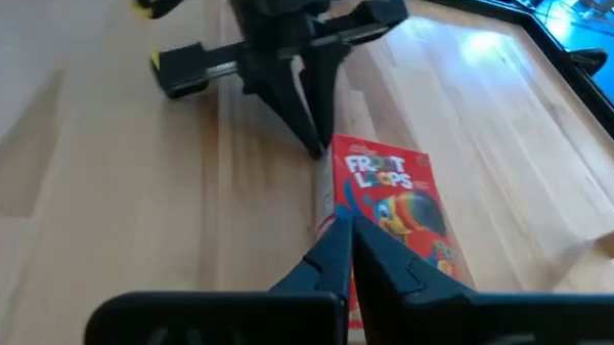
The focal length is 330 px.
Camera-to-surface at (145, 133) range? Roughly is fine. Spell it out.
Twenty-three centimetres.
Tell me the depth offset from the surface at (182, 331) to the surface at (512, 179). Roughly is fine. Spell it out.
Twenty-seven centimetres.
What's the distance from my viewpoint to the surface at (427, 49)? Roughly is fine. Spell it out.
Forty centimetres.
Which of the surface at (581, 170) and the surface at (537, 254) is at the front, depth-wise?
The surface at (537, 254).
Give the depth of the surface at (15, 156) relative to the camera. Roughly is fine. Spell it out.
Nineteen centimetres.
